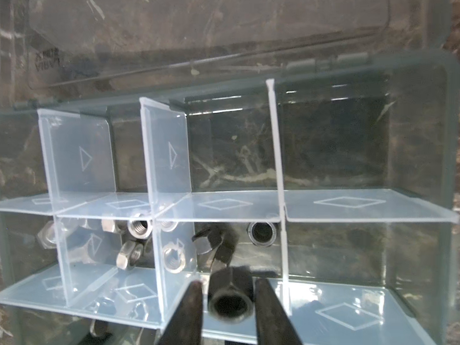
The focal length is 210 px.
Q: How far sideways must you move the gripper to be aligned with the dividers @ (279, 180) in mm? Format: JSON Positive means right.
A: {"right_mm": 24}
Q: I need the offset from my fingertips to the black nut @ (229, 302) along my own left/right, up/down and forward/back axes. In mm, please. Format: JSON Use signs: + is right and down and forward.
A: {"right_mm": 0, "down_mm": 6, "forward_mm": 0}
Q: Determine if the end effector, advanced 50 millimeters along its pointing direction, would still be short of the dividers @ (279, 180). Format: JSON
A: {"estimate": false}
